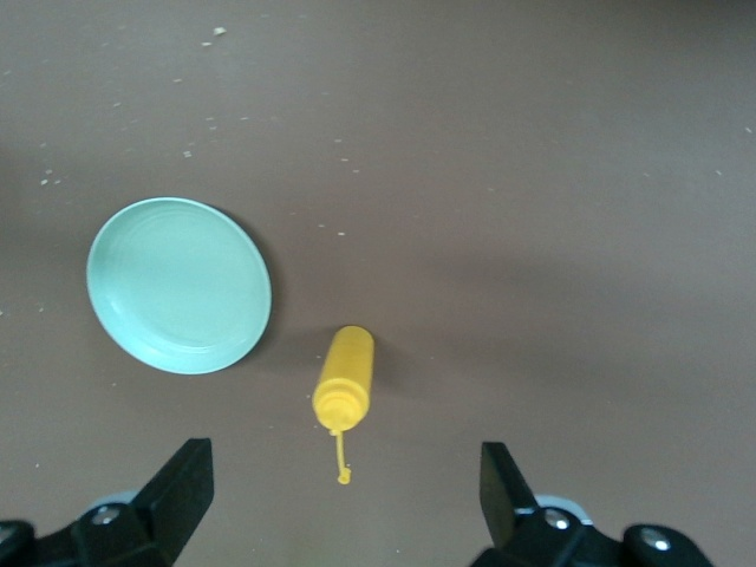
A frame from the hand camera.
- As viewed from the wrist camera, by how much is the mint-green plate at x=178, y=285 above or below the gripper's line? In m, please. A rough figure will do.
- Estimate: 0.02 m up.
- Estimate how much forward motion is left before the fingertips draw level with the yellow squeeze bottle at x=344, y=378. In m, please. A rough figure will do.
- Something like 0.23 m.
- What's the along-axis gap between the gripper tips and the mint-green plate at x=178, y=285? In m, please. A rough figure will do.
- 0.35 m ahead.
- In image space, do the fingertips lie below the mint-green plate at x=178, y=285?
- Yes.
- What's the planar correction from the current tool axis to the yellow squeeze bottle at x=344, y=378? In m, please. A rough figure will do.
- It's 0.02 m left and 0.05 m down.
